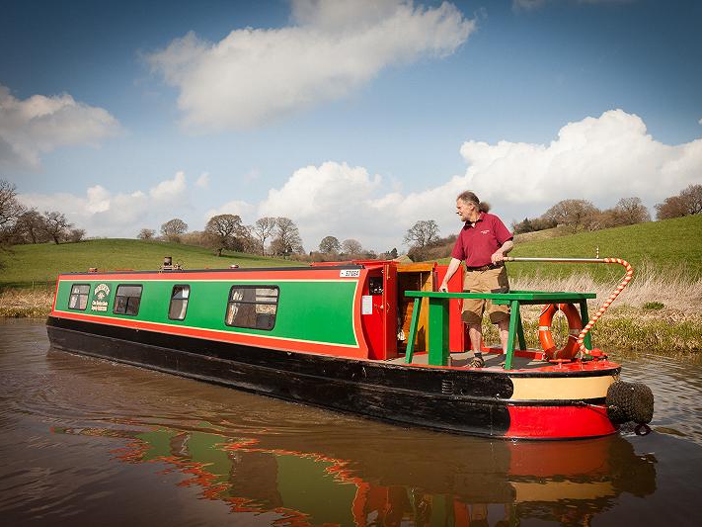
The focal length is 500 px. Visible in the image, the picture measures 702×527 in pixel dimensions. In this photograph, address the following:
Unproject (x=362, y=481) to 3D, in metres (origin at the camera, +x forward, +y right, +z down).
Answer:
(4.39, 0.11, 1.92)

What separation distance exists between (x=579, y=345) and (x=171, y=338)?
6917mm

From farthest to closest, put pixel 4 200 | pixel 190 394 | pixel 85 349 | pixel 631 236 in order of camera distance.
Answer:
pixel 631 236, pixel 4 200, pixel 85 349, pixel 190 394

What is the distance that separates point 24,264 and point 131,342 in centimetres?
3476

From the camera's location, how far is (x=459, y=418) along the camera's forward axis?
214 inches

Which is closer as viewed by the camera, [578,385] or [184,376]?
[578,385]

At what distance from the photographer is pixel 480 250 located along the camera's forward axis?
5.78m

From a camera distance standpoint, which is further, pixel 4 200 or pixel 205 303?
pixel 4 200

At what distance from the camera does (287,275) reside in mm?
7493

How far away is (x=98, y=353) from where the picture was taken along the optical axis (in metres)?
11.1

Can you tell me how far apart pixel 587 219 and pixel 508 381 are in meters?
52.5

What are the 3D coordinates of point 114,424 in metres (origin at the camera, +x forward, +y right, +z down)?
(6.21, -2.93, 1.99)

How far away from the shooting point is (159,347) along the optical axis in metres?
9.41

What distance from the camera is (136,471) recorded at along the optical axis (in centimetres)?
471

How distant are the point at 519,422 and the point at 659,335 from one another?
7851mm

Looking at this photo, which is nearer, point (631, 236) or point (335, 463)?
point (335, 463)

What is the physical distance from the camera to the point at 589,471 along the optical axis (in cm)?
450

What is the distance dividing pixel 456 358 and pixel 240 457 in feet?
9.83

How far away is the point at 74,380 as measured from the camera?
29.3 feet

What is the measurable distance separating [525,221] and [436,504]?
6229 centimetres

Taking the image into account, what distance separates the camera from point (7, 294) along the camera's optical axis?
25.6 meters

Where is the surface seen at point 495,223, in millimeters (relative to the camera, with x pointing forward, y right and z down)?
(5787, 1691, -462)

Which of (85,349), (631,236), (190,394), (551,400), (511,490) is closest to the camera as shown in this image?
(511,490)
